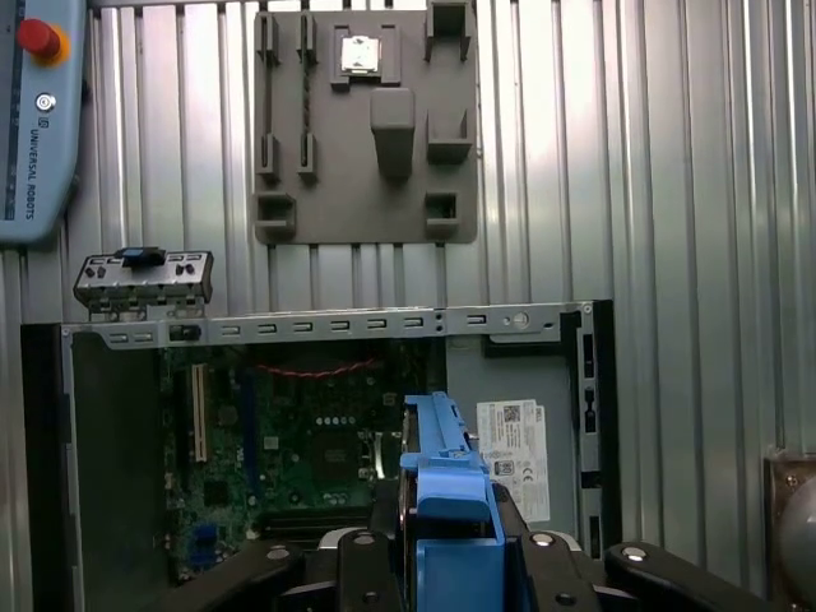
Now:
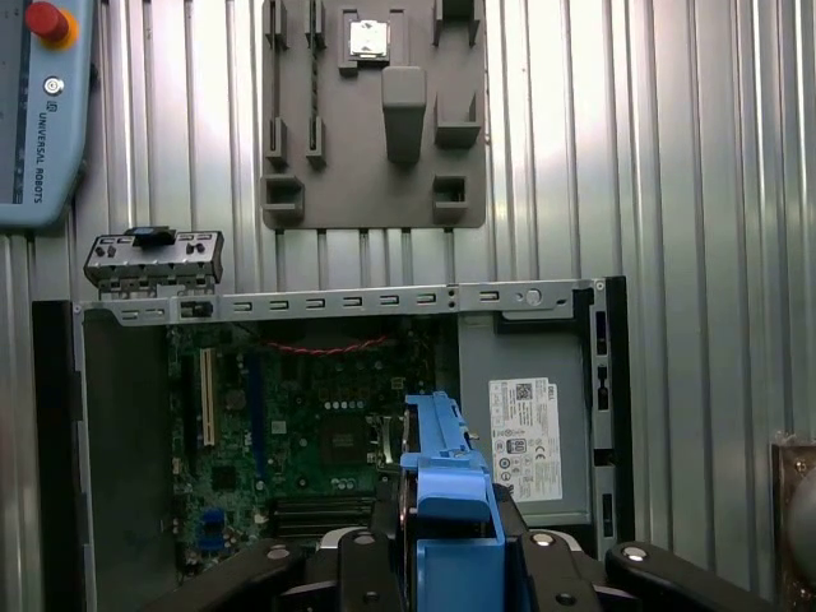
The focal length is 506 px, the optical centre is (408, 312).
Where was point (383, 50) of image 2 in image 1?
[374, 66]
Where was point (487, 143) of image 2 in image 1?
[479, 157]
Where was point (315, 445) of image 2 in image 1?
[307, 461]
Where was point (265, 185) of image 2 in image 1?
[257, 201]
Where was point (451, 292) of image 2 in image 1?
[439, 316]
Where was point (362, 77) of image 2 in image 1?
[354, 92]
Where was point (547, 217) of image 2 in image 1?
[539, 232]
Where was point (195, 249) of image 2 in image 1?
[185, 270]
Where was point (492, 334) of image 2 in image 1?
[480, 357]
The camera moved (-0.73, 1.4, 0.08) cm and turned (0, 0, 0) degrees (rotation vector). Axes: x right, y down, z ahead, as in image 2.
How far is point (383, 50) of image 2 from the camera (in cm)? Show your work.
Same point in image 1: (374, 66)
Lens distortion: small
With the camera's turn undone = (374, 66) rotated by (0, 0, 0) degrees = (374, 66)
Shift in y = 66 - 50 = 16 px
Pixels from centre = 66 - 312 = -246 px
Depth = (focal length * move down - pixels from centre * move ahead) / shift = (506 * 1.4 - (-246) * 0.08) / 16 = (708.4 - (-19.68)) / 16 = 728.08 / 16 = 45.5 cm
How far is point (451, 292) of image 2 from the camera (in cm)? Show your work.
Same point in image 1: (439, 316)
Lens distortion: small
With the camera's turn undone = (439, 316) rotated by (0, 0, 0) degrees = (439, 316)
Shift in y = 316 - 292 = 24 px
Pixels from centre = 316 - 312 = 4 px
Depth = (focal length * move down - pixels from centre * move ahead) / shift = (506 * 1.4 - 4 * 0.08) / 24 = (708.4 - 0.32) / 24 = 708.08 / 24 = 29.5 cm
